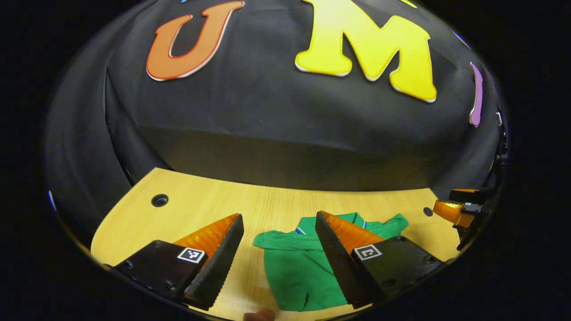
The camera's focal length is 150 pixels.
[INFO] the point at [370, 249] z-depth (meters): 0.068
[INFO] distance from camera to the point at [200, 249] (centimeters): 7.9
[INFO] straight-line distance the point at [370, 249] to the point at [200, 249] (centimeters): 12.7
